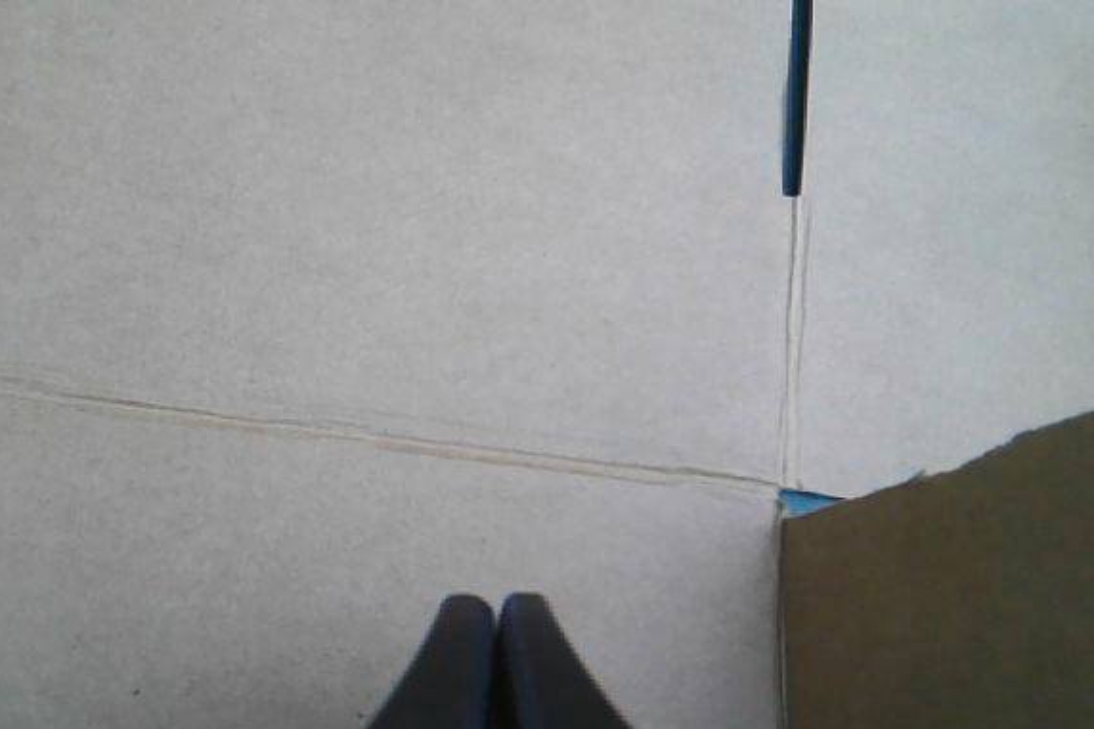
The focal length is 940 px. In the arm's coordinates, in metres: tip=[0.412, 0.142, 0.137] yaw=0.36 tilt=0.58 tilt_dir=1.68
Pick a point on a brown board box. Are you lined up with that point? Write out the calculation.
Brown board box: pixel (938, 594)
Spot straight below the gripper: (436, 644)
Gap right in the picture: about 0.069 m
Gap up in the picture: about 0.010 m
Picture right, in the arm's axes = (cos(yaw), sin(yaw)) = (cos(0.36), sin(0.36)) = (0.936, 0.352)
Picture up, in the arm's axes = (-sin(yaw), cos(yaw)) = (-0.352, 0.936)
Move = gap right * picture right + gap up * picture up = 0.069 * (0.936, 0.352) + 0.010 * (-0.352, 0.936) = (0.061, 0.034) m
New position = tip + move = (0.412, 0.142) + (0.061, 0.034) = (0.473, 0.176) m
Distance to move = sqrt(0.061^2 + 0.034^2) = 0.070 m
Lined up (within 0.02 m)? 0.070 >= 0.02, so no
